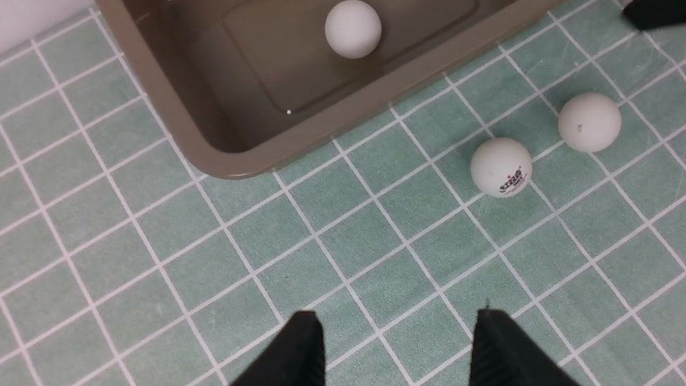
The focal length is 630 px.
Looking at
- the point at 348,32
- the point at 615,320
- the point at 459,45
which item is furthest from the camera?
the point at 348,32

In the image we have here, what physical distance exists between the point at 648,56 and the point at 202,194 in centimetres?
33.8

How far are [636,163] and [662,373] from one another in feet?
0.462

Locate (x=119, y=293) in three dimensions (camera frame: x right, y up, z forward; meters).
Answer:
(-0.146, -0.066, 0.424)

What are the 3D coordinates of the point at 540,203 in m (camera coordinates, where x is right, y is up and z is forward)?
(0.135, -0.007, 0.423)

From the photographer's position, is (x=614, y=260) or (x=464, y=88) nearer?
(x=614, y=260)

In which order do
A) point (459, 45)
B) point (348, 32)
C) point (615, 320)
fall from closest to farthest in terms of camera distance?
point (459, 45)
point (615, 320)
point (348, 32)

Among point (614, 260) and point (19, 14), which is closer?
point (614, 260)

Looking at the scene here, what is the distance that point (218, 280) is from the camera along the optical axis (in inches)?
16.61

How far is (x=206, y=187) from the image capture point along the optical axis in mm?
445

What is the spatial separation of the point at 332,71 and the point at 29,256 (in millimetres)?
242

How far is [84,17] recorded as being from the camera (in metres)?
0.500

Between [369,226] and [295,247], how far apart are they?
0.052m

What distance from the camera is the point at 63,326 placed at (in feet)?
1.377

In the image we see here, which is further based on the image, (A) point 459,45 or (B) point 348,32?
(B) point 348,32

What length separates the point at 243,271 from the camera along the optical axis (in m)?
0.423

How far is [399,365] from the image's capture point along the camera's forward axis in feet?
1.295

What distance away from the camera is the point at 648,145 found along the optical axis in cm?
43.2

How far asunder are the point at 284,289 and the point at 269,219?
0.163ft

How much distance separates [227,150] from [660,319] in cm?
29.3

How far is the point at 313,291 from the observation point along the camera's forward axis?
0.415 meters

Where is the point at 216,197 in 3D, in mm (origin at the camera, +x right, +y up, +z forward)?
(-87, -3, 442)

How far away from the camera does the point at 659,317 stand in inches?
15.49
